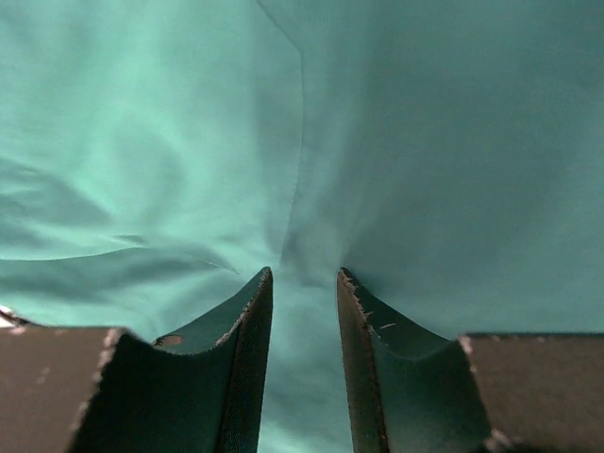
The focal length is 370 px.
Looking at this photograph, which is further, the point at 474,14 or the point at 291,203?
the point at 291,203

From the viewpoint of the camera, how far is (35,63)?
7.03 inches

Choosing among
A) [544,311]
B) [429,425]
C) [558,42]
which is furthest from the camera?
[544,311]

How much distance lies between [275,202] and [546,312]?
0.113 metres

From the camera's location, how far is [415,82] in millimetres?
111

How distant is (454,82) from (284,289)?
0.110 m

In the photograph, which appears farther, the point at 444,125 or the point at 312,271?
the point at 312,271

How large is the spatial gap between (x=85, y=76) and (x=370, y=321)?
178 mm

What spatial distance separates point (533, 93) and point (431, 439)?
0.099 m

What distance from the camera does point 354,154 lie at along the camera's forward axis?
0.130m

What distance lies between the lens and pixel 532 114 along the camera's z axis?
4.08 inches

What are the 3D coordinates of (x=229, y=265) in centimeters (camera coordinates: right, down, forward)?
(-3.8, 2.0, 18.5)

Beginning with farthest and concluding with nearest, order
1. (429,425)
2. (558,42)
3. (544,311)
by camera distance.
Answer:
(544,311) > (558,42) > (429,425)

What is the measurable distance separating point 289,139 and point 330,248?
0.156ft

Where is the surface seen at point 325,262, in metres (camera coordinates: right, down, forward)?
(0.008, 0.016, 0.156)

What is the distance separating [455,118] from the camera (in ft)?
0.366

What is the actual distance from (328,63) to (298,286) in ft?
0.309

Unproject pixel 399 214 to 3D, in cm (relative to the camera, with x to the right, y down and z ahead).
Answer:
(3.4, -0.4, 13.0)

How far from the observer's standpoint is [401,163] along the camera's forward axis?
0.403 ft

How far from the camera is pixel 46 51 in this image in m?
0.173

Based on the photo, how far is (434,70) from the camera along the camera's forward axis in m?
0.108

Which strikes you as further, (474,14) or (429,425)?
(474,14)

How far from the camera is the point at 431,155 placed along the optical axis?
119mm
